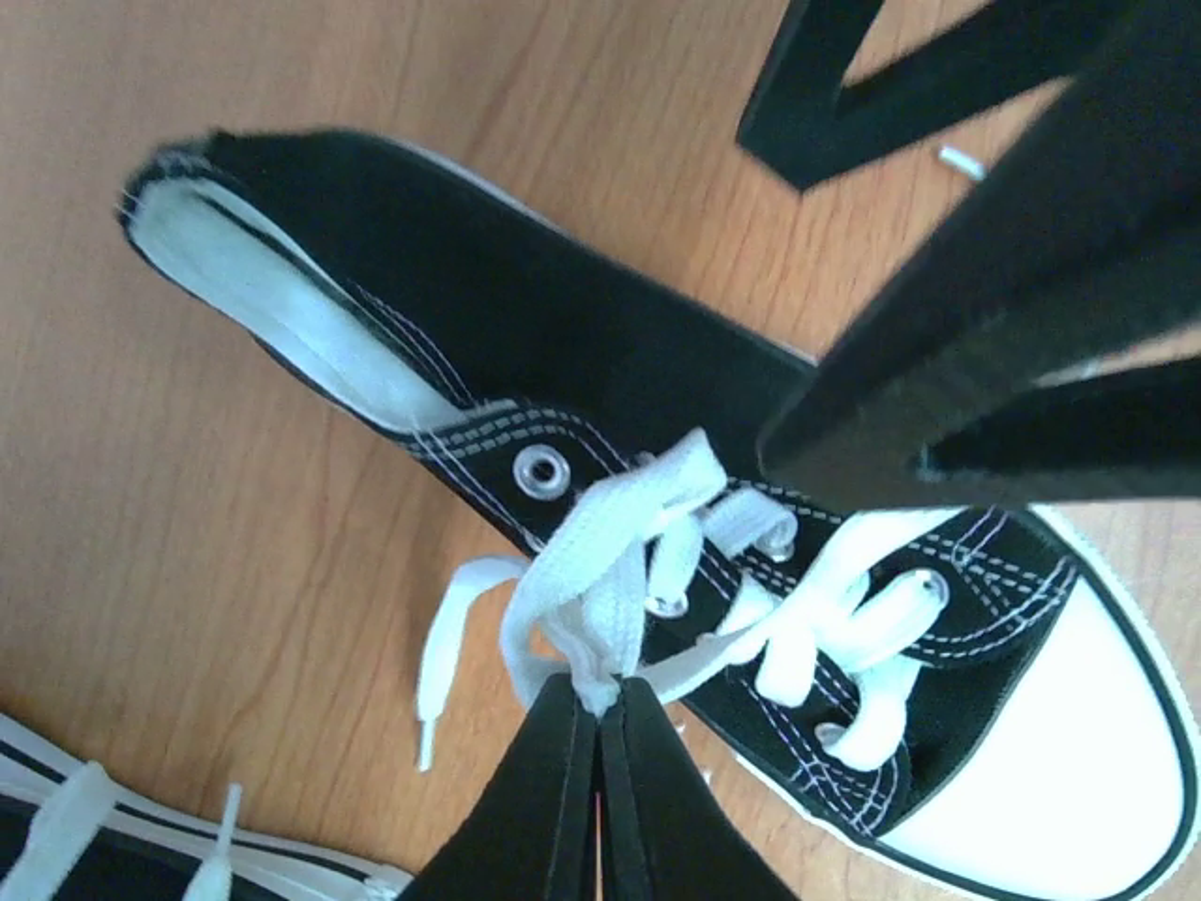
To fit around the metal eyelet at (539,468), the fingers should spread 1.0 centimeters.
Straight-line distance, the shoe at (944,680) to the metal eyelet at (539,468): 9.3 centimeters.
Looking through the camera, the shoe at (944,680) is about 14.8 centimeters away.
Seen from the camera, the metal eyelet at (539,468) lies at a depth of 13.5 centimeters.
